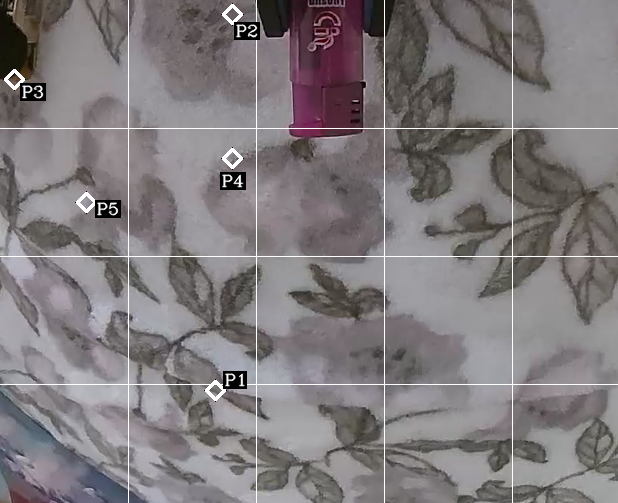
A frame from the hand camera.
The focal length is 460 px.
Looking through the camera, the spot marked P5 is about 19.3 centimetres away.
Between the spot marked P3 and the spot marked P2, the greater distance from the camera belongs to the spot marked P3.
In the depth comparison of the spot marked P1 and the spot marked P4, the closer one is the spot marked P4.
